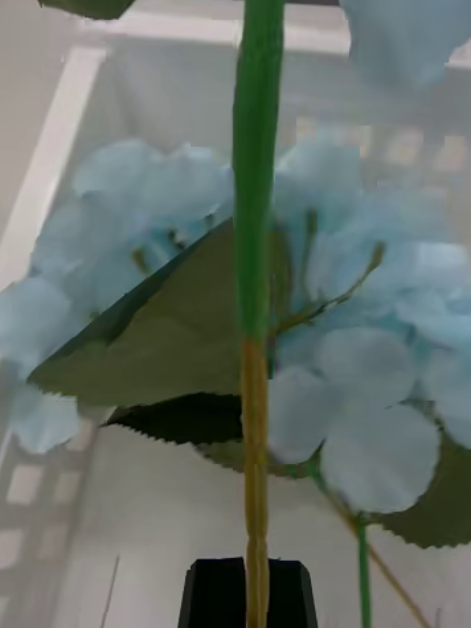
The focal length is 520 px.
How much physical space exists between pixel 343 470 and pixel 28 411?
0.124 metres

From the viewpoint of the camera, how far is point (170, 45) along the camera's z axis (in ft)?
0.775

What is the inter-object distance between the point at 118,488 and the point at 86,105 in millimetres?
191

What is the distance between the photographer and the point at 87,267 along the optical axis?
21.2 centimetres

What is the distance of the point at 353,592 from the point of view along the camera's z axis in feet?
0.832

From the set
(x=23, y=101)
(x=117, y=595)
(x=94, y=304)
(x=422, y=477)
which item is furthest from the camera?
(x=23, y=101)

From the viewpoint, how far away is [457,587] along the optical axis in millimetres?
253

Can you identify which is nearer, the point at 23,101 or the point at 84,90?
the point at 84,90

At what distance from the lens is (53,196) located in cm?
22.7

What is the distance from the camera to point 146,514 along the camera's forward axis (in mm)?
268

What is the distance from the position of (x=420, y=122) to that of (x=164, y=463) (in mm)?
217

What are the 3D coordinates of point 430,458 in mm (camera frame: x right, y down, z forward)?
(64, 48, 169)

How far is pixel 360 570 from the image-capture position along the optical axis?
0.836 feet

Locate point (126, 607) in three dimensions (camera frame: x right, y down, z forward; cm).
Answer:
(-5.3, 14.4, 25.3)

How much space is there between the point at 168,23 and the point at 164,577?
265mm

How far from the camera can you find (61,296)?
20.5cm

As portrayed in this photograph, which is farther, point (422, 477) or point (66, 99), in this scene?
point (66, 99)

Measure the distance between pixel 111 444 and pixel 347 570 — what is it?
138 millimetres

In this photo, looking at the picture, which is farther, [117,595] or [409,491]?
[117,595]

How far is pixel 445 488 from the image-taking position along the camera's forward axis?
0.259 meters

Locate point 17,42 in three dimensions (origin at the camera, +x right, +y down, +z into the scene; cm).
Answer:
(-16.7, -20.8, 40.0)

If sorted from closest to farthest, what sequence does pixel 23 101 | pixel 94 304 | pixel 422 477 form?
pixel 422 477 → pixel 94 304 → pixel 23 101

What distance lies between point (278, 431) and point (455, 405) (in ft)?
0.196
